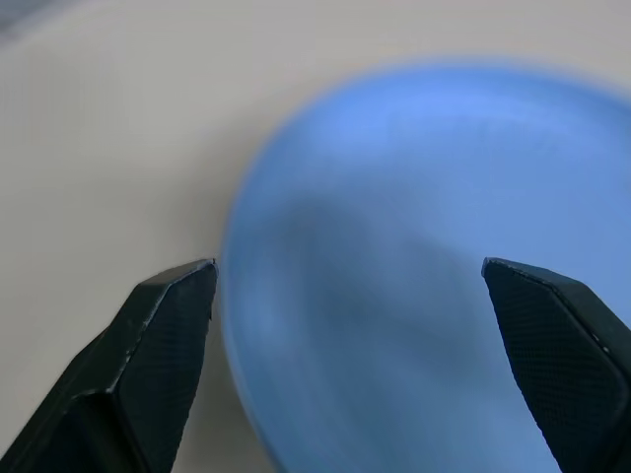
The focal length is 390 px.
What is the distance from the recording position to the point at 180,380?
7.6 centimetres

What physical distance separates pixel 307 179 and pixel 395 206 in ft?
0.111

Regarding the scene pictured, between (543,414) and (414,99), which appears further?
(414,99)

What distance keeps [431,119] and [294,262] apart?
85mm

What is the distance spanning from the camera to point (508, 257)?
0.423 feet

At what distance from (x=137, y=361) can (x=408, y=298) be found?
0.272 feet

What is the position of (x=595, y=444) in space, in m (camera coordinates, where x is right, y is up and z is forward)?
(0.046, -0.034, 0.062)

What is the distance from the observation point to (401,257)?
130 mm

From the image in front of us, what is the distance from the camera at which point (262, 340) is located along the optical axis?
0.113m

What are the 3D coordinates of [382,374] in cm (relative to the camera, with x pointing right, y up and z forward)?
(1.9, -3.8, 10.9)

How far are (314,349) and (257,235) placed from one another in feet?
0.137

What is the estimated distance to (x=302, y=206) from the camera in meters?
0.137

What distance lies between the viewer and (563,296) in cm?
7.2

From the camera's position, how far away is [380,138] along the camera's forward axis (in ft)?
0.503

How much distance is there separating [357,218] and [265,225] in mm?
32

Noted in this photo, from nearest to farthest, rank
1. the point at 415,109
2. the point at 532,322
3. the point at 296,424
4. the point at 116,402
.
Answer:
the point at 116,402, the point at 532,322, the point at 296,424, the point at 415,109

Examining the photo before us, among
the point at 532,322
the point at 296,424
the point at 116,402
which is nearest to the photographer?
the point at 116,402

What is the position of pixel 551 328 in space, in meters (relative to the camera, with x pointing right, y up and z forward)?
(0.045, -0.017, 0.073)

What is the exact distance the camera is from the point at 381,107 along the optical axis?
0.155m

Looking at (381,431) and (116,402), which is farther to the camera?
(381,431)

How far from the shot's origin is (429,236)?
13.5 cm

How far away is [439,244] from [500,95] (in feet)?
0.256

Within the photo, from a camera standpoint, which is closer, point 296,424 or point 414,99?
point 296,424
